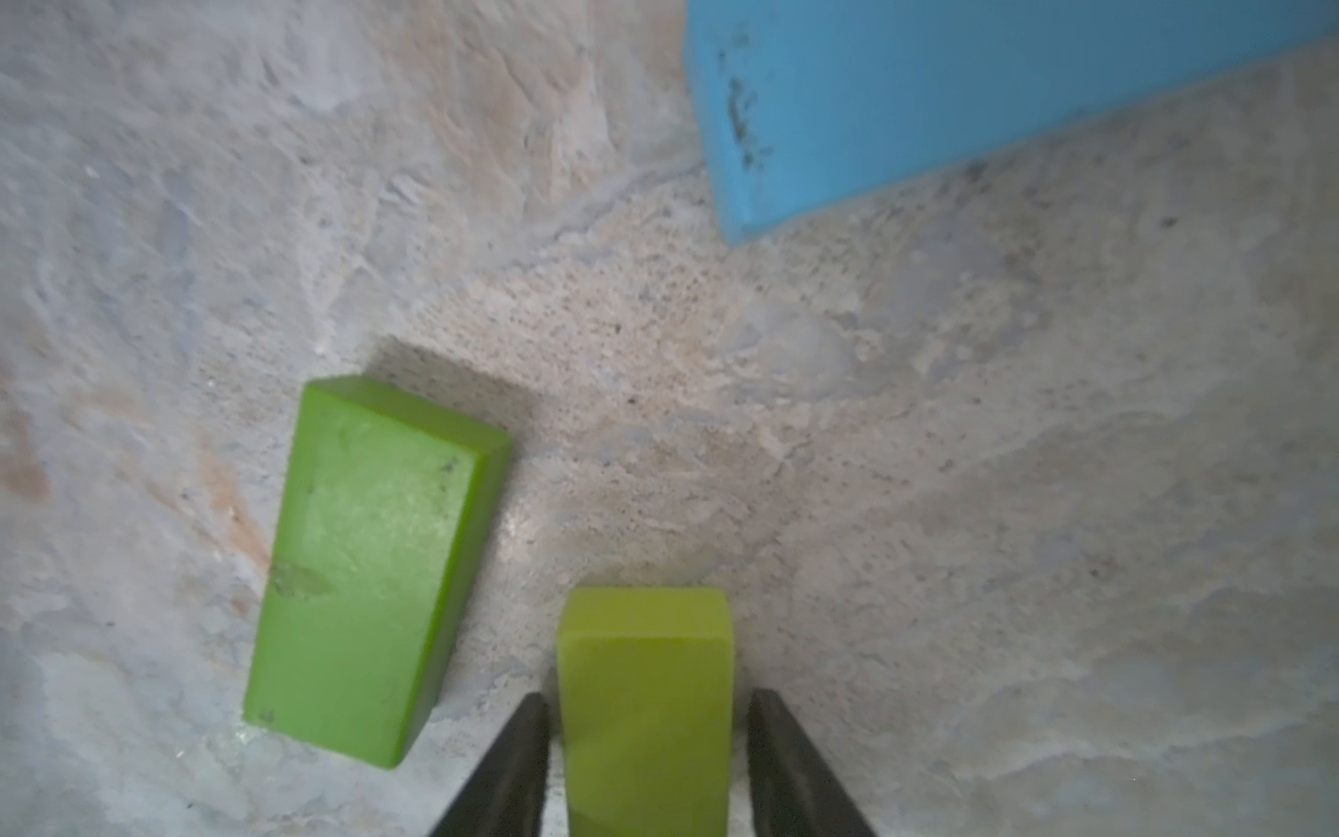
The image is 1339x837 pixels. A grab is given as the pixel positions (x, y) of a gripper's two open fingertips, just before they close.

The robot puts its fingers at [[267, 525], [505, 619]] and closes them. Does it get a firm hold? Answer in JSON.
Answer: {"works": true}

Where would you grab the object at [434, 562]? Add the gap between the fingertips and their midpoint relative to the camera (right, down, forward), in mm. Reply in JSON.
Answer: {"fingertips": [[252, 513], [523, 614]], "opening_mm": 53, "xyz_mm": [-49, 21, 89]}

